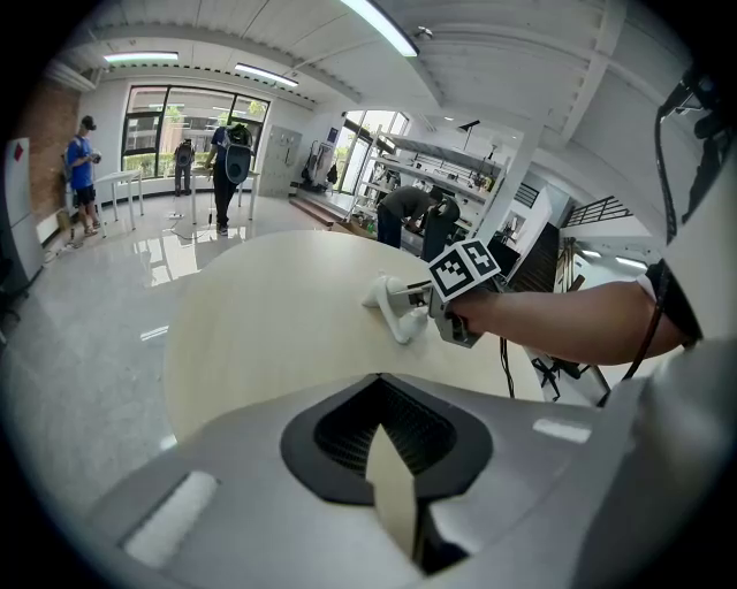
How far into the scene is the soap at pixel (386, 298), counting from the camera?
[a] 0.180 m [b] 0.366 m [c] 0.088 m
b

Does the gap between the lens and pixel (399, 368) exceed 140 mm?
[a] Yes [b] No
a

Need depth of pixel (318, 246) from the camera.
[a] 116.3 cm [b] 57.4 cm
b

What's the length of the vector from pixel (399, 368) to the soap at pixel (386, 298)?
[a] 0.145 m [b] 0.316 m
a

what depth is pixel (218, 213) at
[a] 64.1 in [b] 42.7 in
a

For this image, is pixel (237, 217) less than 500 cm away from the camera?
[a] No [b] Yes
b

